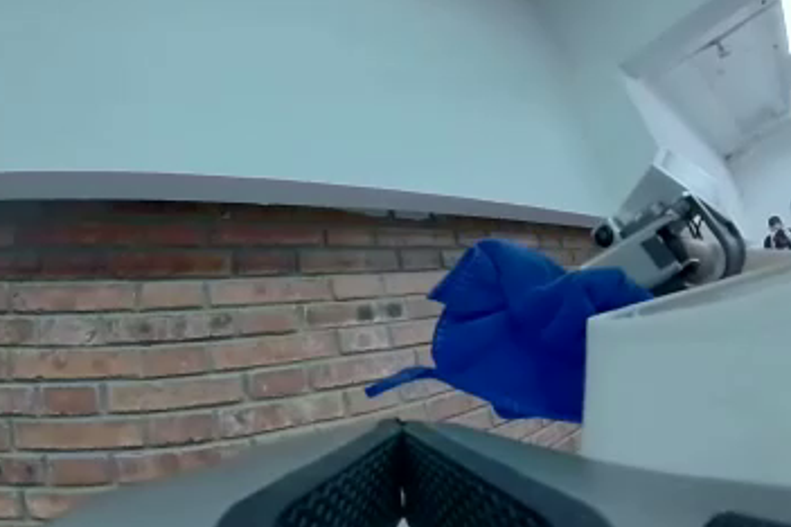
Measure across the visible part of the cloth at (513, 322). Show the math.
Physical size ≈ 9.1 cm
Endpoints: (492, 408), (533, 249)
Size in the image = sqrt((533 - 492)^2 + (408 - 249)^2) = 164 px
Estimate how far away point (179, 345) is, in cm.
53.4
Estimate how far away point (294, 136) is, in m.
0.629
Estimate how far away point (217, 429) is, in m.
0.520
